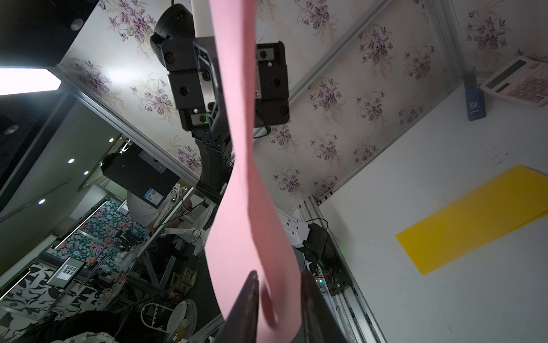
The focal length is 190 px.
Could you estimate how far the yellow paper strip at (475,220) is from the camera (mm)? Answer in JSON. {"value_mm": 430}
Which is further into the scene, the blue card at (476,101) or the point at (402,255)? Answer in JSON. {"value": "blue card at (476,101)"}
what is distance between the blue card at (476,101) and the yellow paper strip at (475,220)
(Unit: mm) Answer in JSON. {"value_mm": 354}
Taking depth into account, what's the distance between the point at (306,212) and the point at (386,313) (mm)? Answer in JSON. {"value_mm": 442}
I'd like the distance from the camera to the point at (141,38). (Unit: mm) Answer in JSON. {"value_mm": 580}
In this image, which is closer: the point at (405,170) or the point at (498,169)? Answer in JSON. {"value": "point at (498,169)"}
